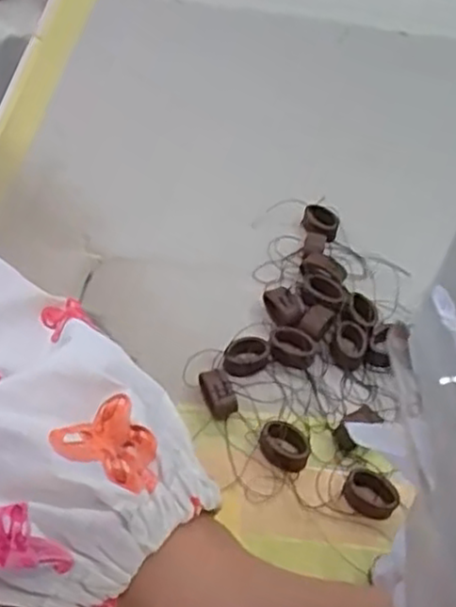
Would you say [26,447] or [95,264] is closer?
[26,447]

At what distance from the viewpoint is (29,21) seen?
68.4 centimetres

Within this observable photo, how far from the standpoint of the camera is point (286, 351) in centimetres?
31.8

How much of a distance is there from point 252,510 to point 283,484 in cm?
1.6

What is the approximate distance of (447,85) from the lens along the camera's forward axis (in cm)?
57.4

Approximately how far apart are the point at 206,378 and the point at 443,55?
1.227 feet

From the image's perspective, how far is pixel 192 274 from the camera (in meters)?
0.35

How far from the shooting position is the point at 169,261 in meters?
0.35

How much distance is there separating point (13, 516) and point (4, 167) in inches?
10.17

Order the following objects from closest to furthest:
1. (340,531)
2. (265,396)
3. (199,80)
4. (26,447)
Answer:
(26,447), (340,531), (265,396), (199,80)

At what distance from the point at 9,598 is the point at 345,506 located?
129 millimetres

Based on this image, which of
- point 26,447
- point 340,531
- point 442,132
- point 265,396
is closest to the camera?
point 26,447

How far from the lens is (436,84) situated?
57.7 cm

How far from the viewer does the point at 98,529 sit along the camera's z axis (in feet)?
0.64

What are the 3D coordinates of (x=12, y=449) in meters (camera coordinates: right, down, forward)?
(-0.060, 0.041, 0.199)

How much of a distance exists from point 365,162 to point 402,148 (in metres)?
0.04

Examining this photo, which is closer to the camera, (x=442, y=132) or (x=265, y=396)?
(x=265, y=396)

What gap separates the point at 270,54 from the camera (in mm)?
615

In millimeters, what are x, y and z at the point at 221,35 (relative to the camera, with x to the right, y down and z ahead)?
(-6, -225, 625)

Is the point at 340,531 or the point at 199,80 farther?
the point at 199,80

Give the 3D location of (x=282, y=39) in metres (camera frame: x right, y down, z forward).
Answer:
(0.043, -0.210, 0.595)

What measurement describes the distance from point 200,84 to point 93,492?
0.55 metres

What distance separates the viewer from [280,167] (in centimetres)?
74.1
